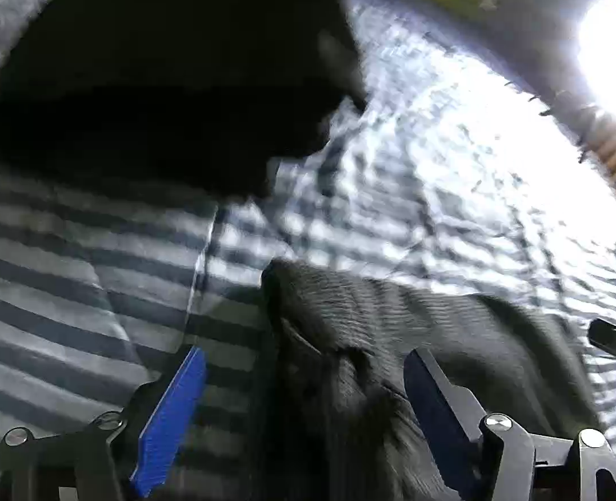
What's the camera-distance offset of pixel (x=532, y=143) beyond pixel (x=510, y=311)? Report lengths in centimeters. 28.5 centimetres.
What's the camera-distance offset of pixel (x=402, y=251) beyond pixel (x=115, y=213)? Report lengths in centimeters. 6.4 centimetres.
What's the camera-distance offset of pixel (x=215, y=214) beyond pixel (x=54, y=444)? Report lengths in centimeters. 14.2 centimetres.
